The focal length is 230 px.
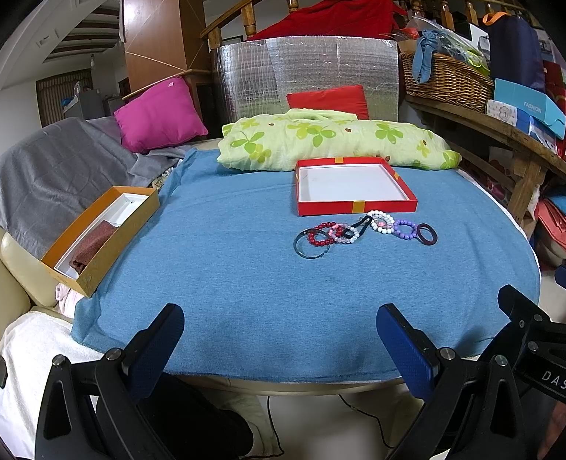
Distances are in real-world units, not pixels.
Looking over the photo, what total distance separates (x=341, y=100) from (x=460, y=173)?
69.4 cm

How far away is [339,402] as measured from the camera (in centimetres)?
47.9

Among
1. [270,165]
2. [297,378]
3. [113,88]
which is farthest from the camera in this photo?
[113,88]

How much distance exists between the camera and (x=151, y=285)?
1.186ft

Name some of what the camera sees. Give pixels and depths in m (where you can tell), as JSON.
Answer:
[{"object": "shallow red box", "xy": [353, 188], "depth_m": 0.536}, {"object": "orange box", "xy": [123, 245], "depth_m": 0.453}, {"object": "green flowered pillow", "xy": [334, 142], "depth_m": 0.629}, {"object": "grey covered sofa", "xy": [50, 179]}, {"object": "maroon ring", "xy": [427, 233]}, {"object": "dark bangle", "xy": [311, 246]}]

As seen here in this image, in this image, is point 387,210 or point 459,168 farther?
point 459,168

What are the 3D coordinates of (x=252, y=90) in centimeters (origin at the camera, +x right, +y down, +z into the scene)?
(-16.3, -78.3, 108.7)

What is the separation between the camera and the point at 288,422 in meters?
0.444

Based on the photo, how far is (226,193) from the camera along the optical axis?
1.977 ft

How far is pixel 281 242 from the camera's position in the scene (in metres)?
0.407

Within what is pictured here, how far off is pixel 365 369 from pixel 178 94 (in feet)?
3.762

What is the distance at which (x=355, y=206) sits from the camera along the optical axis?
446 mm

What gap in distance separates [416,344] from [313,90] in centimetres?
129.2

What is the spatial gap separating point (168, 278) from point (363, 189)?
0.476 m

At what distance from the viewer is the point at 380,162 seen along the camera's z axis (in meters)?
0.635

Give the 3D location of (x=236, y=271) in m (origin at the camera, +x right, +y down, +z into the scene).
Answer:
(-0.077, 0.069, 0.366)

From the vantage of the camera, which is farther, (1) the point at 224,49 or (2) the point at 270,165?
(1) the point at 224,49

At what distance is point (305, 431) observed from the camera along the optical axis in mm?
422
